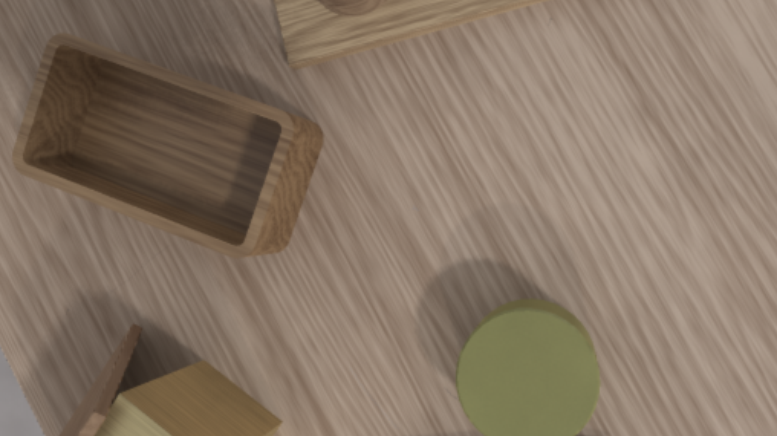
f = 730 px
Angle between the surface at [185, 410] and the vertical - 0°
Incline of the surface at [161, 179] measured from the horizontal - 0°
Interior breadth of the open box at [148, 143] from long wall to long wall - 5 cm
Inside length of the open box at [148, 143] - 10 cm
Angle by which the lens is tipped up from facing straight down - 14°
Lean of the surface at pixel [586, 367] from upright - 89°
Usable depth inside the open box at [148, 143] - 3 cm
